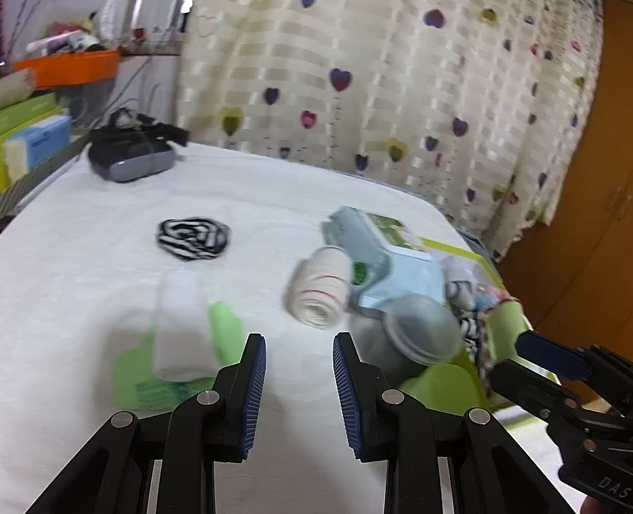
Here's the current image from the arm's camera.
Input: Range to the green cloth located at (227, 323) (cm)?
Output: Roughly 21.4 centimetres.
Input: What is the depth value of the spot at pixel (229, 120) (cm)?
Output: Roughly 61.0 centimetres.
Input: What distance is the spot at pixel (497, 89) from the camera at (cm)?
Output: Roughly 68.2 centimetres.
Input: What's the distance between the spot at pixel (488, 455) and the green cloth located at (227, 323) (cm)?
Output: Roughly 19.9 centimetres.
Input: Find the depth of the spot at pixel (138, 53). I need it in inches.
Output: Roughly 20.5 inches.
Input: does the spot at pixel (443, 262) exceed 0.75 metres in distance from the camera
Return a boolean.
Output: False
